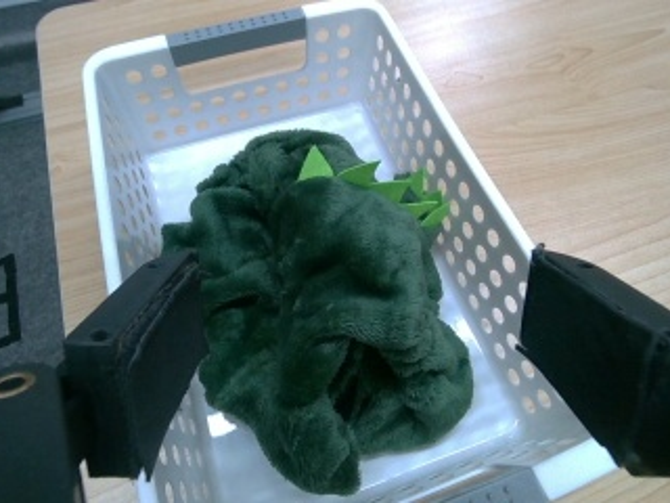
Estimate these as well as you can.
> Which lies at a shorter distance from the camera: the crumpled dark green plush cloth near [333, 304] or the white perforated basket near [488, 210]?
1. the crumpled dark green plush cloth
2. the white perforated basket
1
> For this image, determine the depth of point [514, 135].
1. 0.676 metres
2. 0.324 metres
2
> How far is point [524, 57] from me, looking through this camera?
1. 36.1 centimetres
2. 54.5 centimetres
1
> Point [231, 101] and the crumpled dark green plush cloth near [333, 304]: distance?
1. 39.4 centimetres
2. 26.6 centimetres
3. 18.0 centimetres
3
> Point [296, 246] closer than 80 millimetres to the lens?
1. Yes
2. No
2
